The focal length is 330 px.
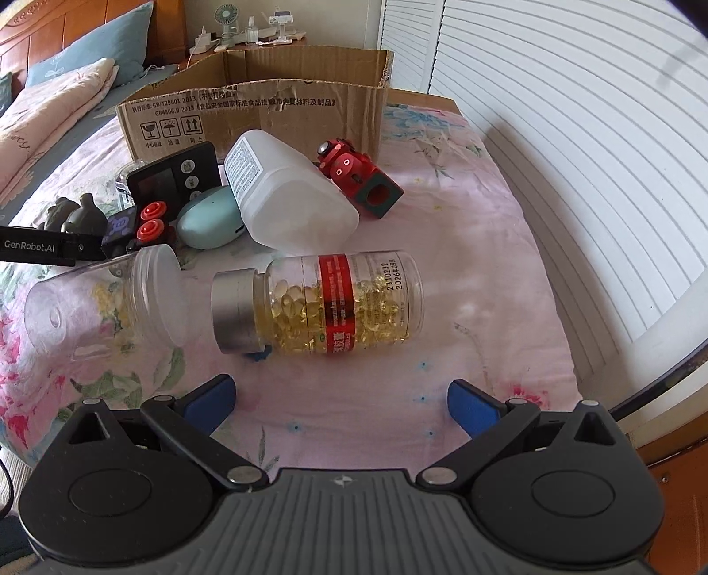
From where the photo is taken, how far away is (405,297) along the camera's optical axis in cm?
14.2

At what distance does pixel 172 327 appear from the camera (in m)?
0.151

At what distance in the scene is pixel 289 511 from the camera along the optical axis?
4.7cm

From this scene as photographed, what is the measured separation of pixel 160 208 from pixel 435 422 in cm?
20.8

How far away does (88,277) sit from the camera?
0.188 metres

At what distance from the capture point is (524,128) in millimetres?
389

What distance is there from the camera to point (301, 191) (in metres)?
0.158

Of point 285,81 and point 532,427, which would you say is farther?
point 285,81

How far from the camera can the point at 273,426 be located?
141 millimetres

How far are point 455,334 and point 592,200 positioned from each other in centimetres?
29.4

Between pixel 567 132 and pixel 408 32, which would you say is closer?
pixel 567 132

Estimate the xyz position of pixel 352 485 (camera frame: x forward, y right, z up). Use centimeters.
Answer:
(5.4, 0.2, -3.3)

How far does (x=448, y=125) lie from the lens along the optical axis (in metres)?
0.346

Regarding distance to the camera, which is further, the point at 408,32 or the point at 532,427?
the point at 408,32

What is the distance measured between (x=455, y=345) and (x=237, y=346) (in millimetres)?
111

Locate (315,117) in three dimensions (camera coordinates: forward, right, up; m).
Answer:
(0.229, -0.021, 0.146)

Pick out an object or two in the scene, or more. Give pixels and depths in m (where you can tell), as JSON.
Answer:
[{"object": "white bottle", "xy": [283, 195], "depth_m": 0.155}, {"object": "black timer", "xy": [177, 177], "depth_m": 0.206}, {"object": "clear jar", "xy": [106, 305]}, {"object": "open cardboard box", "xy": [266, 111], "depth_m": 0.227}]

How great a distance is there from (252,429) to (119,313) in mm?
116
